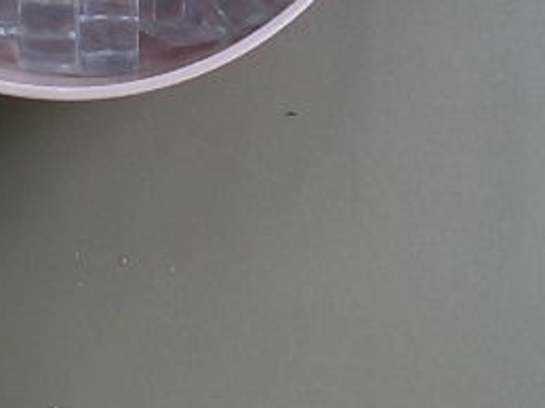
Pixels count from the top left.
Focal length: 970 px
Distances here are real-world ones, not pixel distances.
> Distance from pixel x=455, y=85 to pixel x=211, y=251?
I'd say 11.3 cm.
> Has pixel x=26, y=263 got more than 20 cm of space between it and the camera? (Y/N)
Y
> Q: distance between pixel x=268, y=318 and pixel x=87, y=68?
Somewhere around 11.8 cm.
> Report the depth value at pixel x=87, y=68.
Approximately 32.0 cm.
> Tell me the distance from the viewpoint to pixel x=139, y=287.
The camera is 36.7 cm from pixel x=139, y=287.
